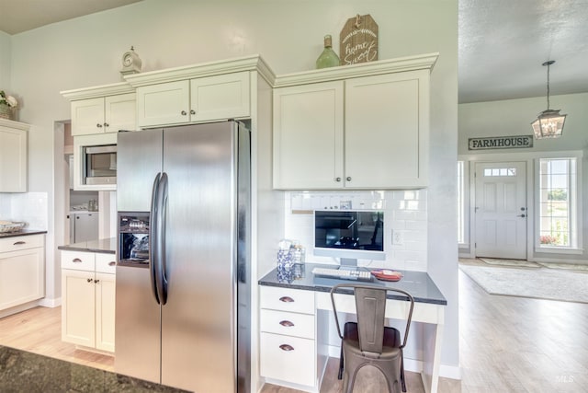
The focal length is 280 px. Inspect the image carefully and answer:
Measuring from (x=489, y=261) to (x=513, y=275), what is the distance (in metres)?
1.01

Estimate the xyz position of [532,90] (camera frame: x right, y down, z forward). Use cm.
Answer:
(461, -204, 535)

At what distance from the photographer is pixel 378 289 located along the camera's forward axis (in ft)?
5.04

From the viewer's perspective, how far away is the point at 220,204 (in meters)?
1.76

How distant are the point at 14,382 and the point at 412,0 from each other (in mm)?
3020

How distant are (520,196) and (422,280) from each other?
557cm

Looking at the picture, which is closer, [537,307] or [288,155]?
[288,155]

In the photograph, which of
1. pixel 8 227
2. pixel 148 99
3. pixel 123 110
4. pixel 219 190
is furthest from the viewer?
pixel 8 227

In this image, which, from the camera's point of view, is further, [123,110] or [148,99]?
[123,110]

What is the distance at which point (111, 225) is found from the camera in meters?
3.54

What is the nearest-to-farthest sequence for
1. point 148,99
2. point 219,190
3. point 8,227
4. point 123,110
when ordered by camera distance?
point 219,190 < point 148,99 < point 123,110 < point 8,227

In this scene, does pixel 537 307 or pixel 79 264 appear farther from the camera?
pixel 537 307

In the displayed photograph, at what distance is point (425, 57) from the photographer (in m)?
1.84

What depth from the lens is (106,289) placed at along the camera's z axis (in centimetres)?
227

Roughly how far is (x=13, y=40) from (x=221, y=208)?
14.1 ft

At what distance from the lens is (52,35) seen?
341 cm

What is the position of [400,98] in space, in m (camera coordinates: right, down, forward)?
(0.74, -0.68, 1.94)

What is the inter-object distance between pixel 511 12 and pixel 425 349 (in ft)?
11.7

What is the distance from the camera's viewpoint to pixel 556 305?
140 inches

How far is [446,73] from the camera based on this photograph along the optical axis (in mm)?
2166

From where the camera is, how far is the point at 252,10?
2590 mm

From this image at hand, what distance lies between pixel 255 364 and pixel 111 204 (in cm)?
272

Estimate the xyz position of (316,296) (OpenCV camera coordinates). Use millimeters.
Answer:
(148, 657, 1813)
